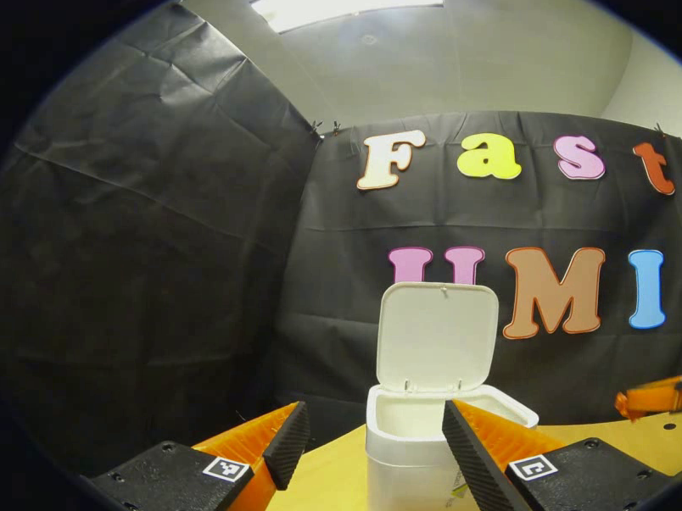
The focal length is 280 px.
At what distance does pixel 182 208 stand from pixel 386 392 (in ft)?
1.957

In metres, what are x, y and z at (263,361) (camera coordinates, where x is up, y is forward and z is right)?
(-0.405, 0.833, -0.279)

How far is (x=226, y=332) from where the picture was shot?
2.233 ft

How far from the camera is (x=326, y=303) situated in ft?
3.001

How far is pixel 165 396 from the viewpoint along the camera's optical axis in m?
0.448

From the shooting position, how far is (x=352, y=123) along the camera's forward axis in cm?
117.3

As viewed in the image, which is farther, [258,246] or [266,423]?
[258,246]

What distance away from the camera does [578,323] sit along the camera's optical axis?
0.523 metres

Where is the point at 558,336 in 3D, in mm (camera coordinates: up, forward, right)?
(-255, 545, 616)

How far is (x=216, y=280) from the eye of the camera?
2.143 feet

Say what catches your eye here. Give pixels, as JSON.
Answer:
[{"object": "white desktop bin", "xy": [413, 495]}]

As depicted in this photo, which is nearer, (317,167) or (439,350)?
(439,350)

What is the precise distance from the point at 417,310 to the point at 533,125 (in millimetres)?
962

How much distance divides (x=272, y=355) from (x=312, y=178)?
0.813 metres

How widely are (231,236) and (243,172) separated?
0.711 feet

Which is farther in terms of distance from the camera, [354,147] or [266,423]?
[354,147]

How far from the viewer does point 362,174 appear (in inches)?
39.42

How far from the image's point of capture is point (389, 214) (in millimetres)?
892
